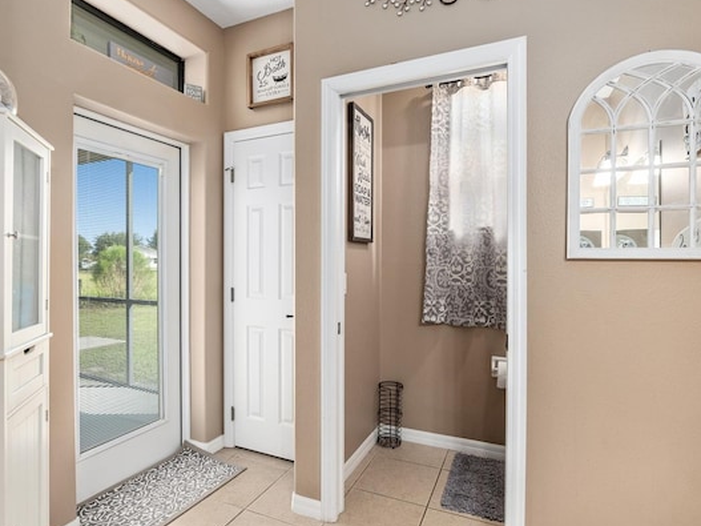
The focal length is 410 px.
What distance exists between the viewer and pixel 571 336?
164 centimetres

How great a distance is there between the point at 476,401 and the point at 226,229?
2091 mm

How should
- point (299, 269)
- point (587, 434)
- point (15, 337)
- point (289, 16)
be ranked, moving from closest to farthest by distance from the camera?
point (15, 337), point (587, 434), point (299, 269), point (289, 16)

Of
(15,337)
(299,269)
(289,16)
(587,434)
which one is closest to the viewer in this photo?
(15,337)

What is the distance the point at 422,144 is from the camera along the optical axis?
9.61 ft

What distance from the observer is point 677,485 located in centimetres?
152

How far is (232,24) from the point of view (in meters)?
2.79

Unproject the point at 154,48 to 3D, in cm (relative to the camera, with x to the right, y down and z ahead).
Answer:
(-126, -137, 255)

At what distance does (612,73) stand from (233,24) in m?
2.37

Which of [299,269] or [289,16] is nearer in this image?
[299,269]

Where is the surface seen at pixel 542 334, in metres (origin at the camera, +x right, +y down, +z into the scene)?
(0.77, 0.29, 1.67)

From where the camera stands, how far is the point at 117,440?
90.0 inches

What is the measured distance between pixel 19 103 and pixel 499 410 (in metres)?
3.13

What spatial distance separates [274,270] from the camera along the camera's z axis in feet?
8.82

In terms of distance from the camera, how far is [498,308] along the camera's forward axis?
2.71m

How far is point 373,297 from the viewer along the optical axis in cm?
291

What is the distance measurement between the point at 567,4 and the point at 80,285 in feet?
8.44

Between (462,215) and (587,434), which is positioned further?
(462,215)

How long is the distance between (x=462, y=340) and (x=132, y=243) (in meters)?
2.25

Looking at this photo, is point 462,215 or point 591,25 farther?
point 462,215

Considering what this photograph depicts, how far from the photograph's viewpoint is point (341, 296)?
207 cm

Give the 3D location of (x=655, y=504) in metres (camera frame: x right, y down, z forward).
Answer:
(1.12, 0.89, 1.55)

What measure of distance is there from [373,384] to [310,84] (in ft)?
6.55
